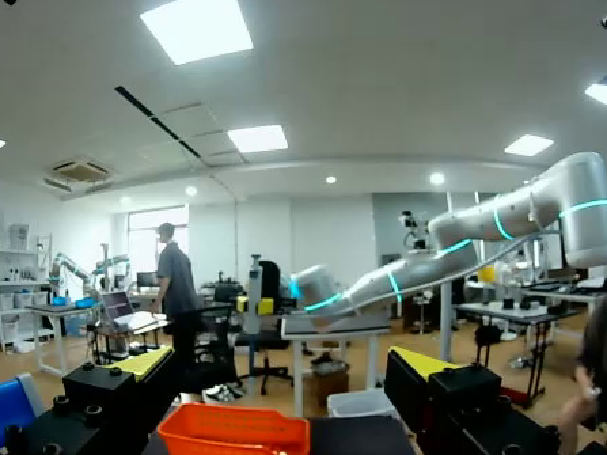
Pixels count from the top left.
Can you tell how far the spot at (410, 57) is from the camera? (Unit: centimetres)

I'd say 183.3 centimetres.

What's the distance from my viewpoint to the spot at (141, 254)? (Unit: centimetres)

539.3 centimetres.

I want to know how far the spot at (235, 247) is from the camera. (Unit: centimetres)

528.5 centimetres.

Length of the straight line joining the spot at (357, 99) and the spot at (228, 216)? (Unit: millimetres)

The distance is about 3614 millimetres.

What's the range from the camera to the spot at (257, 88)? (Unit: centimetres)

223.9 centimetres, roughly.

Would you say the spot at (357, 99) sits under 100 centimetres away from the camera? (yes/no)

no

